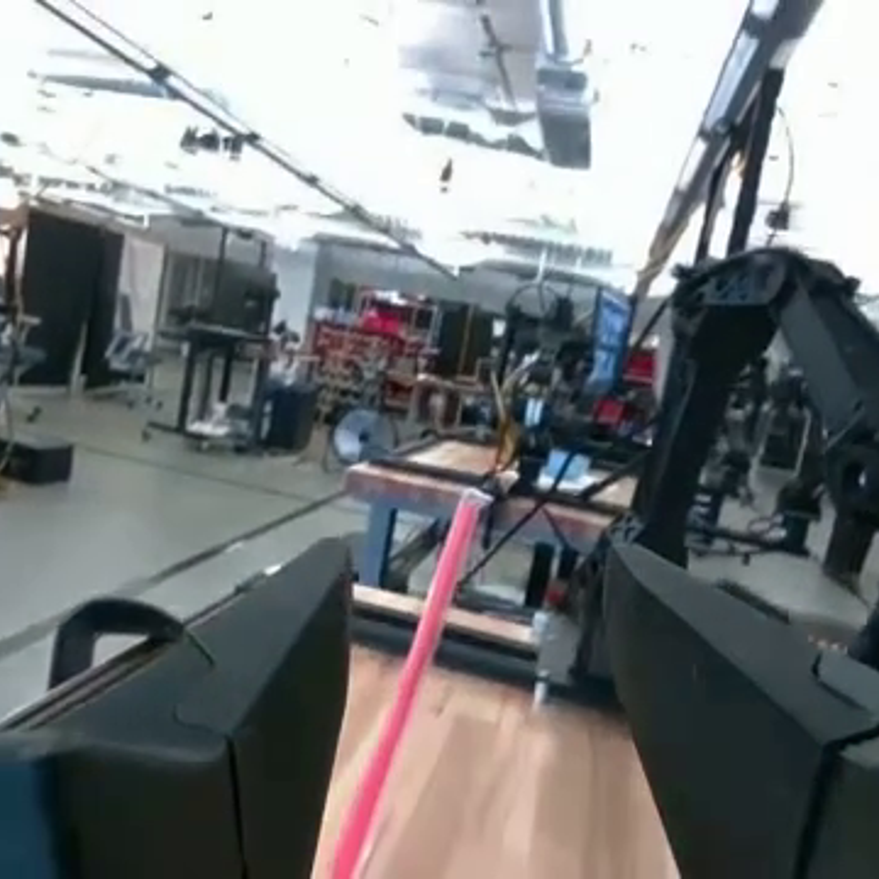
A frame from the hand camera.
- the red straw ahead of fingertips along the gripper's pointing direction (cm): 19.4
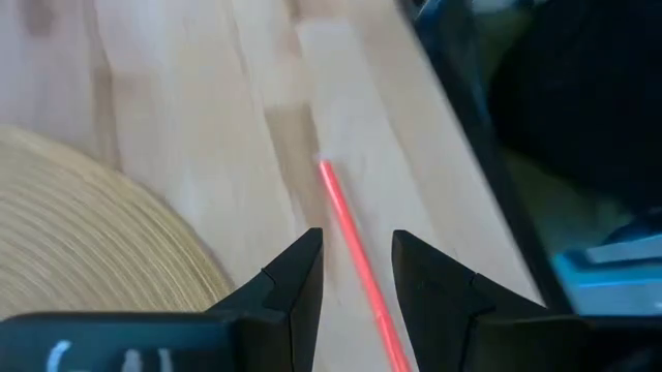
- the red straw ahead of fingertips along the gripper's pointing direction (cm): 6.6
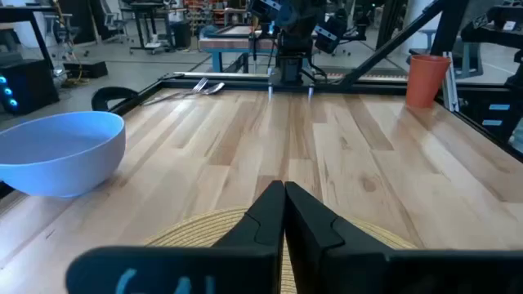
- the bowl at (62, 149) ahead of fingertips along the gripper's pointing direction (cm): 26.7
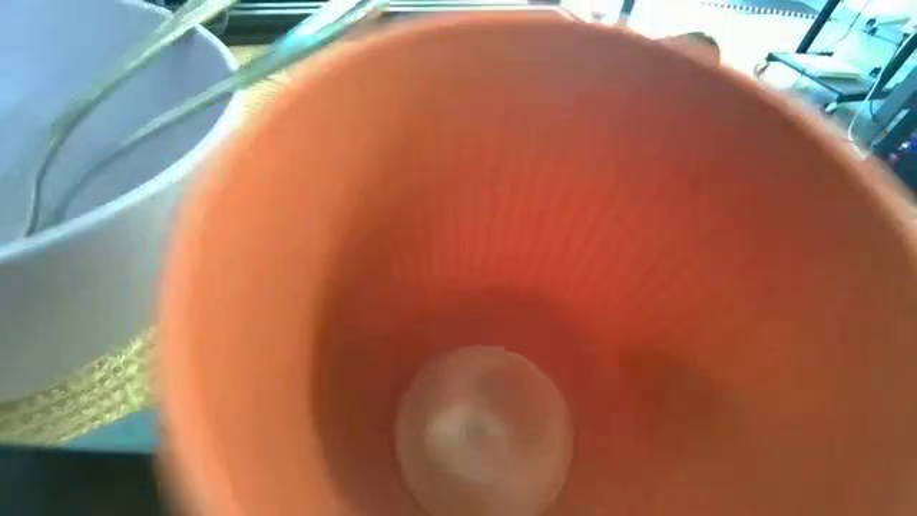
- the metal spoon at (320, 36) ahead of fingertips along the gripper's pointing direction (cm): 4.4
